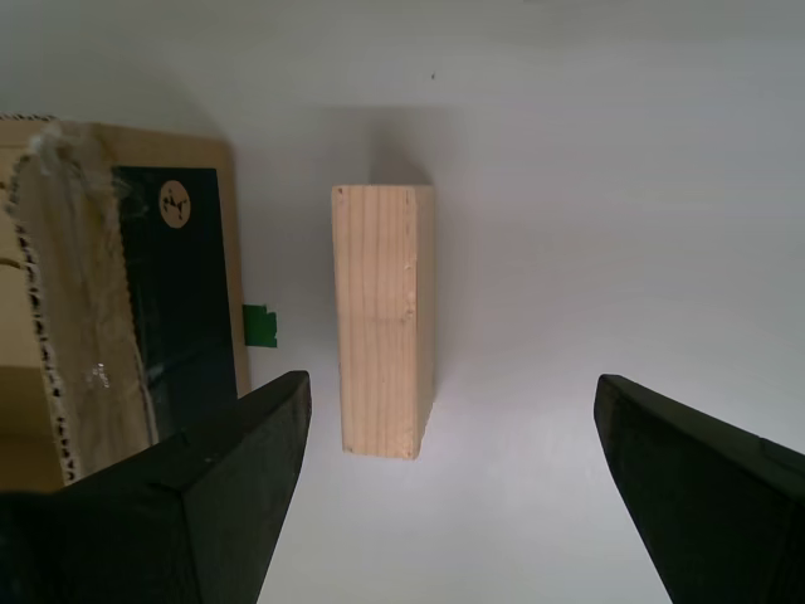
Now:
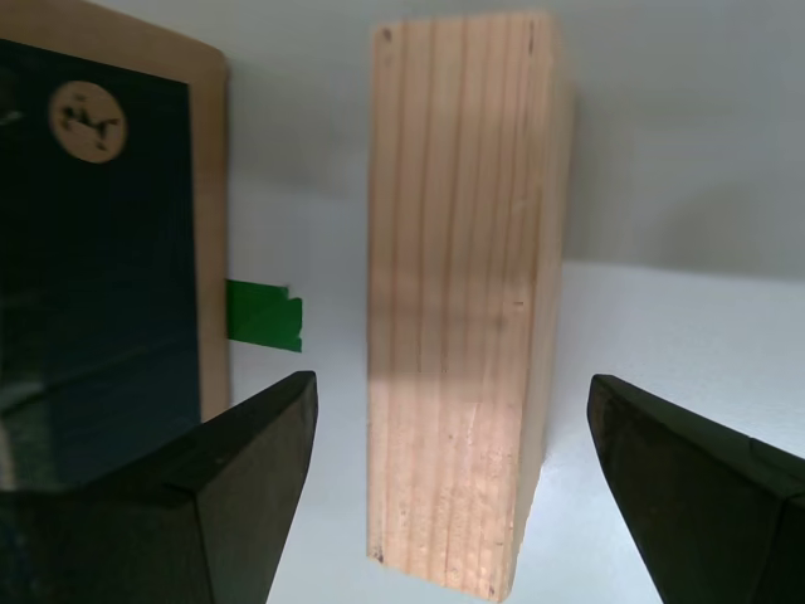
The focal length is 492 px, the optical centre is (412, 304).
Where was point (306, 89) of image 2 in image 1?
[274, 180]
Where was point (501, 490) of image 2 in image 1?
[409, 402]
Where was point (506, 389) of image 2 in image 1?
[408, 353]
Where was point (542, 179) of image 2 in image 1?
[417, 256]
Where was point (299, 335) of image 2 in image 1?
[275, 336]
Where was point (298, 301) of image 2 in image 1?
[273, 314]
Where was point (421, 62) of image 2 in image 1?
[358, 204]
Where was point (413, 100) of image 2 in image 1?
[355, 221]
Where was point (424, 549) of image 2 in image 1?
[373, 439]
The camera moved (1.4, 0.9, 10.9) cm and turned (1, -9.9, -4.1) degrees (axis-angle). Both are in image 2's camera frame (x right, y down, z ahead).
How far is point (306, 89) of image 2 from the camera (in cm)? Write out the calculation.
Match in image 1: (274, 180)
Lens distortion: small
Without the rotation = (274, 180) rotated by (-1, 9.9, 4.1) degrees = (371, 187)
Disparity in y = 187 - 89 = 98 px
Pixels from centre = 187 - 304 = -117 px
Depth = (focal length · move down - pixels from centre · move ahead) / disparity = (492 · 0.9 - (-117) · 10.9) / 98 = (442.8 - (-1275.3)) / 98 = 1718.1 / 98 = 17.5 cm
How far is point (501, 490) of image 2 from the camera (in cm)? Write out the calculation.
Match in image 1: (409, 402)
Lens distortion: small
Without the rotation = (409, 402) rotated by (-1, 9.9, 4.1) degrees = (487, 415)
Disparity in y = 415 - 490 = -75 px
Pixels from centre = 415 - 304 = 111 px
Depth = (focal length · move down - pixels from centre · move ahead) / disparity = (492 · 0.9 - 111 · 10.9) / (-75) = (442.8 - 1209.9) / (-75) = -767.1 / (-75) = 10.2 cm
